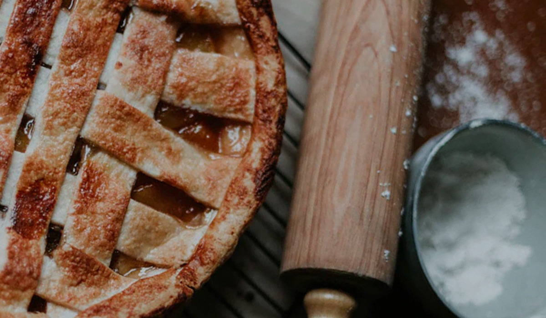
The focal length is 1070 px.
the pastry strip at pixel <104, 167> camera range: 54 cm
